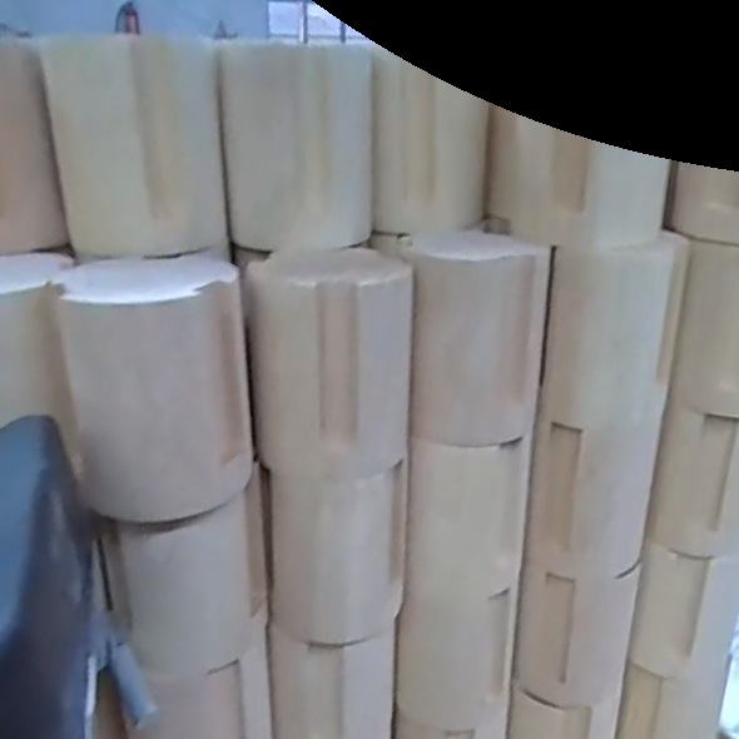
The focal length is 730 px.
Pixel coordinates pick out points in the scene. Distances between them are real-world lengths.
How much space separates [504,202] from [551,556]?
0.213 meters

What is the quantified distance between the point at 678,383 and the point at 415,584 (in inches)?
7.58

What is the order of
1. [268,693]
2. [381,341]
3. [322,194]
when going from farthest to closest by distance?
[268,693]
[322,194]
[381,341]

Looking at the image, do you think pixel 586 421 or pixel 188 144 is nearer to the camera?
pixel 188 144

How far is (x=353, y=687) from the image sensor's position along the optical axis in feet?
1.363

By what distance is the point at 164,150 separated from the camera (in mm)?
356

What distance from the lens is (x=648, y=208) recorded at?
0.387 meters

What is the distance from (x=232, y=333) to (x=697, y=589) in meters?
0.342

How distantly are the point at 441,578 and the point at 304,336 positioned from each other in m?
0.180

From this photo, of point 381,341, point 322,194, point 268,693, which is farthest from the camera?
point 268,693

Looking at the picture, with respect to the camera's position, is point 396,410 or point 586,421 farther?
point 586,421

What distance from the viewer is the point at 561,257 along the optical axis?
385 millimetres

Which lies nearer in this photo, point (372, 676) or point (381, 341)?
point (381, 341)

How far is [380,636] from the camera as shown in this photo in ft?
1.357

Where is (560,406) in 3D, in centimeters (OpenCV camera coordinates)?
(10.6, 2.1, 40.9)

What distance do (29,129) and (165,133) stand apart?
7.1 cm

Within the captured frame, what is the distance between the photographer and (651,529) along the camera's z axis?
463 millimetres

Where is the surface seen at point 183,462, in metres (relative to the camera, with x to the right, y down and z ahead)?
(-0.080, 0.040, 0.316)

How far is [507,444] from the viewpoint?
39.8 cm

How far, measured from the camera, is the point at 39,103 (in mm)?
361

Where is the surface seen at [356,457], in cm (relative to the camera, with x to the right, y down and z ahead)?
(-0.6, 4.3, 35.8)

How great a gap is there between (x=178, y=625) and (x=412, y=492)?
13.8cm

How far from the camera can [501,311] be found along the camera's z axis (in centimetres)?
36.3
